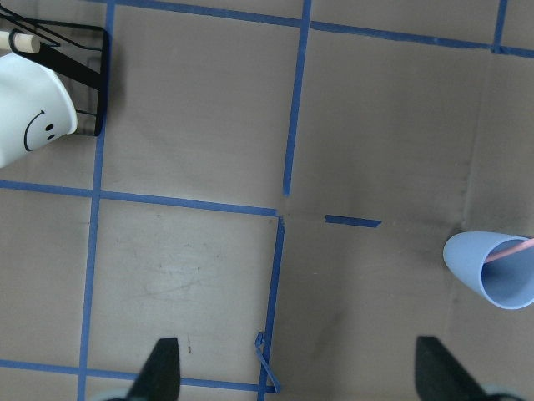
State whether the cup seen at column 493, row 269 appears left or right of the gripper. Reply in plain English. Right.
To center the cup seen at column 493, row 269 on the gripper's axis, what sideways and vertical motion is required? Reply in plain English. Move 270 millimetres to the right and 62 millimetres down.
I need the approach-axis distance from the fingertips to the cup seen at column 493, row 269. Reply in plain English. Still 319 millimetres.
